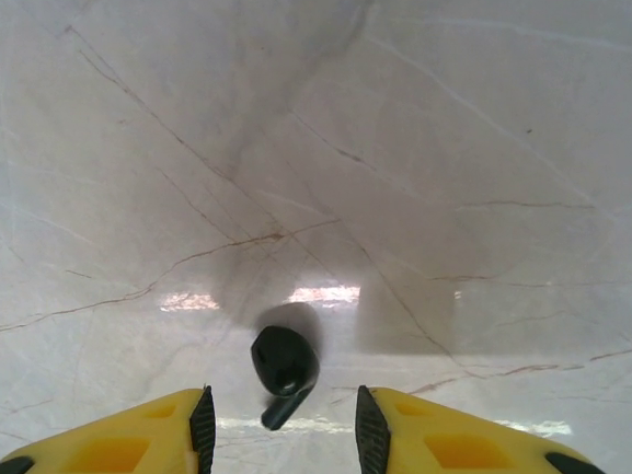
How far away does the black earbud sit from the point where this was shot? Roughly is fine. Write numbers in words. Four inches
